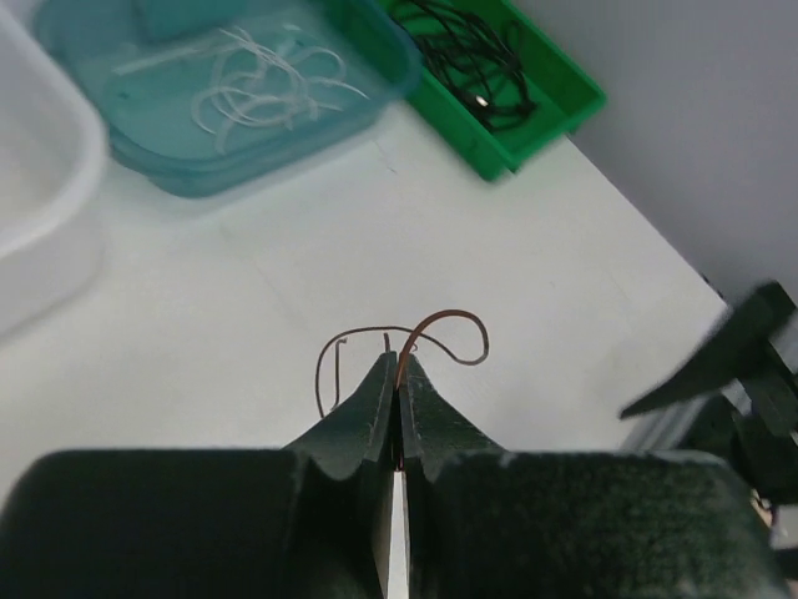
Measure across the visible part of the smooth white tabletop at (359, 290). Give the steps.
Actual size ≈ 77.4 cm
Edge pixels: (39, 321), (685, 260)
Size in pixels = √((685 − 39)² + (321 − 260)²) = 649 px
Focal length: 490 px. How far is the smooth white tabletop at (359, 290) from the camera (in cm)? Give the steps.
Depth = focal length × actual size / size in pixels = 490 × 77.4 / 649 = 58.4 cm
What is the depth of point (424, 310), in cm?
53.5
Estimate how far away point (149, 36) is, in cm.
55.0
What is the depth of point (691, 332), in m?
0.64
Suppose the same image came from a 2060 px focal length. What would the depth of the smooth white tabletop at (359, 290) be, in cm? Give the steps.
Depth = focal length × actual size / size in pixels = 2060 × 77.4 / 649 = 245.7 cm
